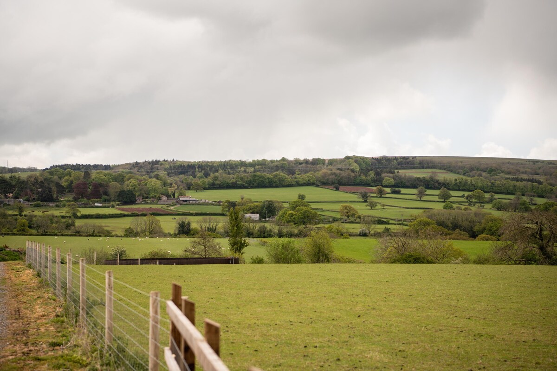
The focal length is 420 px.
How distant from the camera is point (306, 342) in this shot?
10.7 metres

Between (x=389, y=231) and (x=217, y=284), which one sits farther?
(x=389, y=231)

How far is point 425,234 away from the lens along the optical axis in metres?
58.9

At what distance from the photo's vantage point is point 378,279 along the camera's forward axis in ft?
80.5

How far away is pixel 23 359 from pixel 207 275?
17.7 metres

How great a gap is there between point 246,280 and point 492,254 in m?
36.3

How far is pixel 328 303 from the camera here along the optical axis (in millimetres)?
16391

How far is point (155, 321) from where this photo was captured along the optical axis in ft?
19.0

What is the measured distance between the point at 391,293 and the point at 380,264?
690 inches

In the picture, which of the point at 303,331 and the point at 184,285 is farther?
the point at 184,285

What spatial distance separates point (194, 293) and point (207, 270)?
10.9 meters

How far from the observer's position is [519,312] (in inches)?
602

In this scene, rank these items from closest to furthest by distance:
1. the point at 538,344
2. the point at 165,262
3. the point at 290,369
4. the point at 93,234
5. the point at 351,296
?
the point at 290,369 < the point at 538,344 < the point at 351,296 < the point at 165,262 < the point at 93,234

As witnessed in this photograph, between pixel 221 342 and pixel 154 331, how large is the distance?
16.8 feet

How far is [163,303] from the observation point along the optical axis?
1521 cm

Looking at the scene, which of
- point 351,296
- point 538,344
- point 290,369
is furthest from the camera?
point 351,296

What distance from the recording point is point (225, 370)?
296 cm

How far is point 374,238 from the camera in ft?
251

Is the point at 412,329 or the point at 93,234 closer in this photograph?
the point at 412,329

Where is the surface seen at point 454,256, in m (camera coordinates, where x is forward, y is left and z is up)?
(55.09, -23.05, -9.26)

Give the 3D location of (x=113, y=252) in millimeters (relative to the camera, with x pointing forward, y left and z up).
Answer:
(53562, 20989, -8472)

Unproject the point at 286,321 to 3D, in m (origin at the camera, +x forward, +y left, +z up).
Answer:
(13.11, -0.24, -4.23)

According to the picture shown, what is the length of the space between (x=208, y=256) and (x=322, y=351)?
45.8 metres
